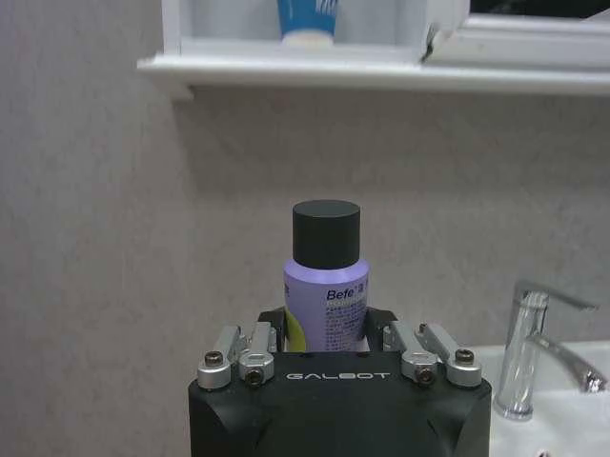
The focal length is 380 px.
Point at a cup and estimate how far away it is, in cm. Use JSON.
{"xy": [308, 21], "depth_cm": 41.0}
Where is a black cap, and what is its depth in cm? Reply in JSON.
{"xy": [325, 224], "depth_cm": 17.7}
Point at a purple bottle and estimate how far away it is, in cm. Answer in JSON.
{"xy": [327, 273], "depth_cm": 18.2}
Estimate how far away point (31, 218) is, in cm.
49.7
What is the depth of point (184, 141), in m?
0.501
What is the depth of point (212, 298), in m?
0.538
